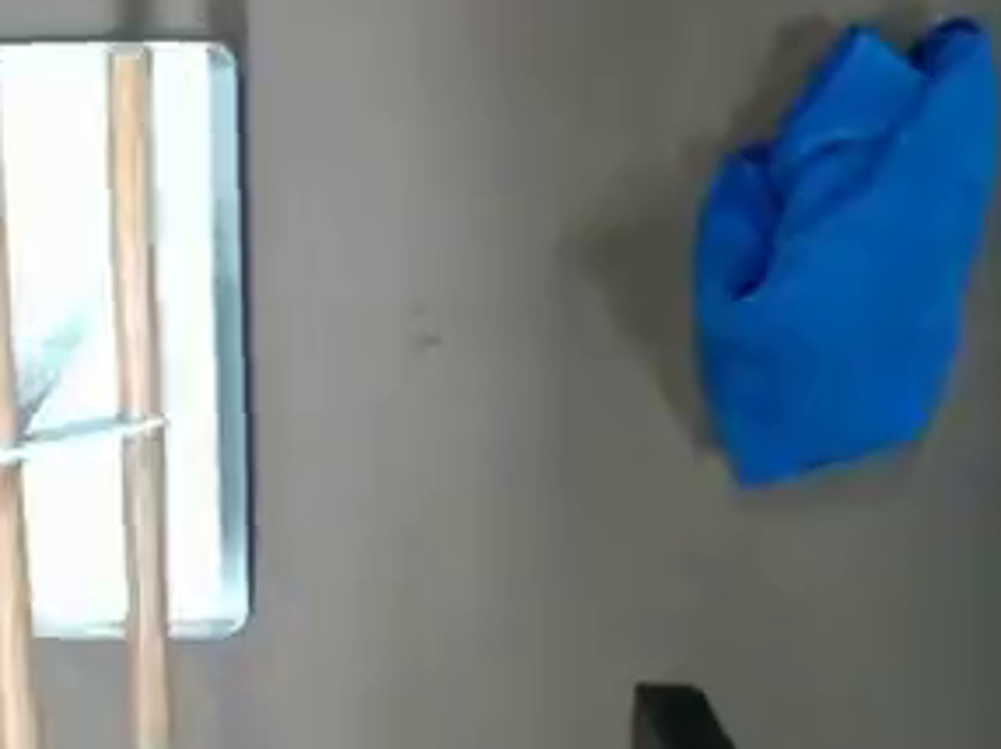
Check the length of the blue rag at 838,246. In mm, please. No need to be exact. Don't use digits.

one hundred sixty-seven millimetres

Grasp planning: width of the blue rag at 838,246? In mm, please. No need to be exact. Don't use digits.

one hundred millimetres

